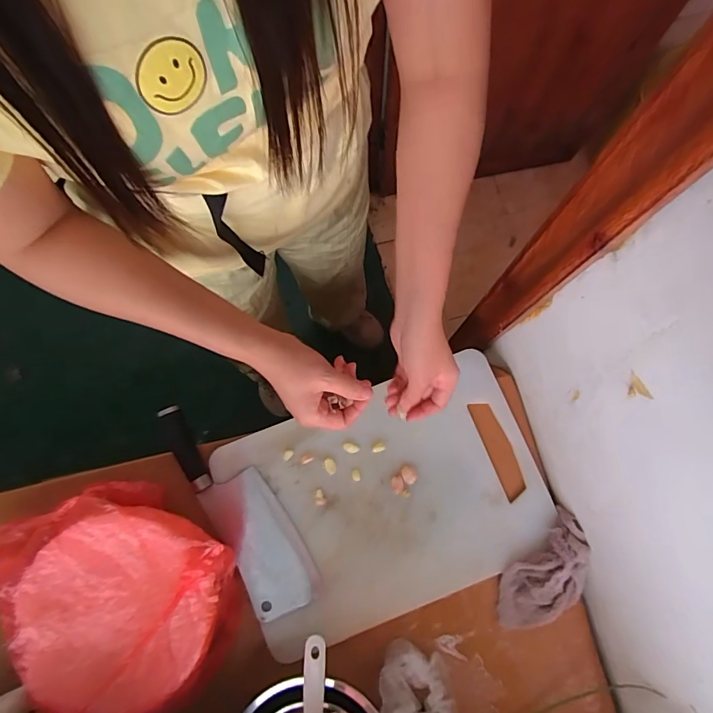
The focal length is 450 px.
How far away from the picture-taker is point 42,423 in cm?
172.0

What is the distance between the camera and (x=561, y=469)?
53.1 cm

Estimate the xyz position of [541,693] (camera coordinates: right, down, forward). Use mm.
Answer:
(225, 409, 543)

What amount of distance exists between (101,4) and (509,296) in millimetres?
444

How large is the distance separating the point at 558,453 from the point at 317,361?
321 mm

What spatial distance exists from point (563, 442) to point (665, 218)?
293mm

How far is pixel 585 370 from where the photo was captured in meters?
0.420

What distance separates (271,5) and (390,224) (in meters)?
1.357

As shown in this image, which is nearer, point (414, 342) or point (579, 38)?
point (414, 342)

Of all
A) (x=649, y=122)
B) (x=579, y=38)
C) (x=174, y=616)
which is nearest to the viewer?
(x=649, y=122)

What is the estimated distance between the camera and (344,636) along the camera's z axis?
1.720ft

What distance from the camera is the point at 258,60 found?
0.252 m

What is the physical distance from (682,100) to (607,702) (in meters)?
0.634

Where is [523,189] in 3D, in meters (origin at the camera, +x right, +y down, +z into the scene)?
(0.587, -0.587, 1.572)

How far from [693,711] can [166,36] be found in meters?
0.636

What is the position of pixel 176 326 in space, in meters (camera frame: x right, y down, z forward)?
(-0.160, -0.027, 0.396)

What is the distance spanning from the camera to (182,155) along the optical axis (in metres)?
0.289

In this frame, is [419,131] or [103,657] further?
[103,657]

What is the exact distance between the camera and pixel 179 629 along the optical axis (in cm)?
46.3

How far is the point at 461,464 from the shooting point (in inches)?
22.52

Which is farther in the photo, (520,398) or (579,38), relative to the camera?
(579,38)

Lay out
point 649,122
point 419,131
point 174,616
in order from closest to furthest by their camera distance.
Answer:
1. point 649,122
2. point 419,131
3. point 174,616

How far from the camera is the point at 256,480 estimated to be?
0.560 m
